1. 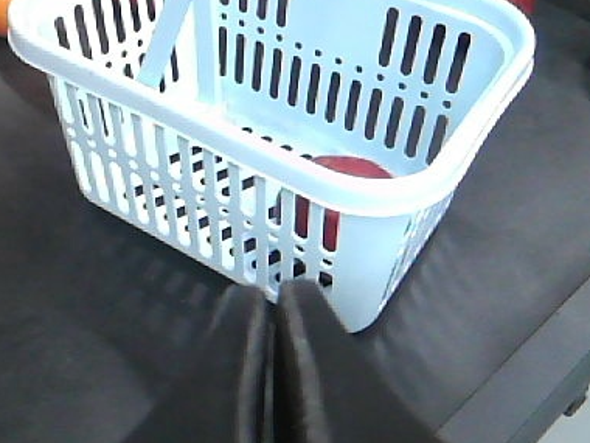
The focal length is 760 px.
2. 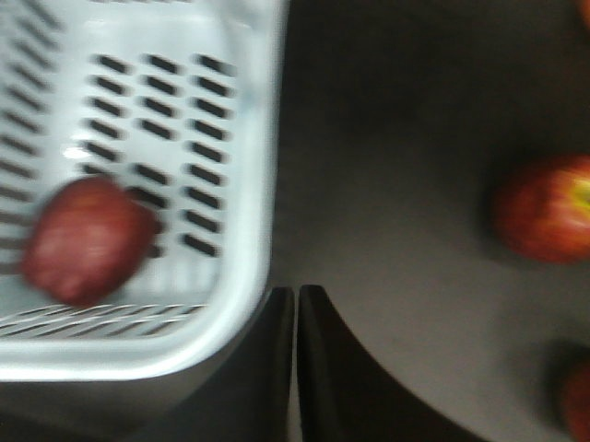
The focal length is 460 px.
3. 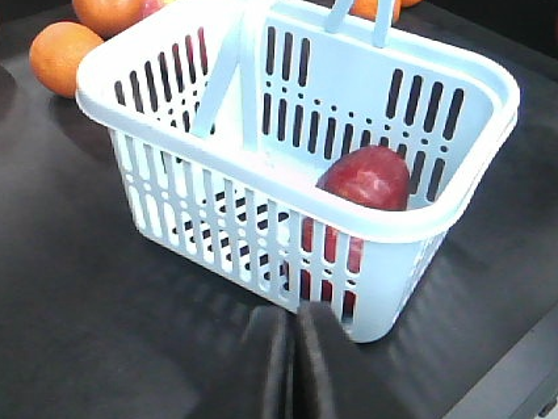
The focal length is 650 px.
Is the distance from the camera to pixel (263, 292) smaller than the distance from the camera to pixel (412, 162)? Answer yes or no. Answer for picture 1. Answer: yes
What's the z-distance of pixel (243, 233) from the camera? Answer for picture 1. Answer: 45.0 centimetres
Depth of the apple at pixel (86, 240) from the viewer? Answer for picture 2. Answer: 28.1 centimetres
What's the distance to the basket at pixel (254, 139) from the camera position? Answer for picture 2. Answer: 22.0 centimetres
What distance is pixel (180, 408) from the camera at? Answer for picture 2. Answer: 6.7 centimetres
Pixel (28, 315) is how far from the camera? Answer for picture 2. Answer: 27.0 centimetres
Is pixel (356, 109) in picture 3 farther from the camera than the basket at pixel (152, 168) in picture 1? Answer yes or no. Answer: yes
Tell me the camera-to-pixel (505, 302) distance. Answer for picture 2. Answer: 34.6 centimetres
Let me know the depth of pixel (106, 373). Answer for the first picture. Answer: 44.5 centimetres
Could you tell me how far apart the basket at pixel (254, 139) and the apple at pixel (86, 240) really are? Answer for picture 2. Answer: 13.5 centimetres
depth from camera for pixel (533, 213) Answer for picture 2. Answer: 29.4 centimetres
